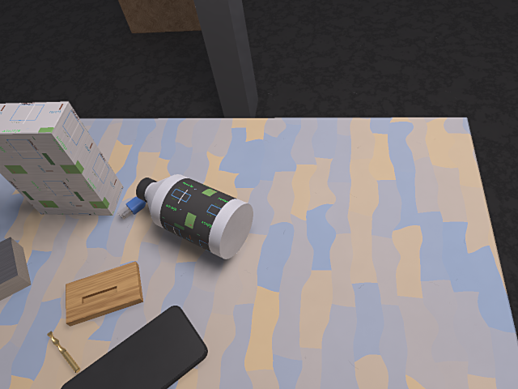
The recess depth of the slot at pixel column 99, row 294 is 0.005 metres.
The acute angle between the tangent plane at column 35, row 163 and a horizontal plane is 90 degrees.
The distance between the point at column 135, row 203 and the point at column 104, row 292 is 0.121 metres.
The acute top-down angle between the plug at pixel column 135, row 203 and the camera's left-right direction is 42 degrees.
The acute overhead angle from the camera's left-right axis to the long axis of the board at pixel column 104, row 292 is 17 degrees.
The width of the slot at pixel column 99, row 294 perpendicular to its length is 0.008 metres.
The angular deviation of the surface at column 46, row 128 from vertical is 89 degrees.
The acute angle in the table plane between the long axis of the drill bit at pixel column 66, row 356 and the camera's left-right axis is 42 degrees.
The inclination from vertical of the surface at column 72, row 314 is 90 degrees.
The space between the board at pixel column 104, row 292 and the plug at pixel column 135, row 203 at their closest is 0.072 metres.
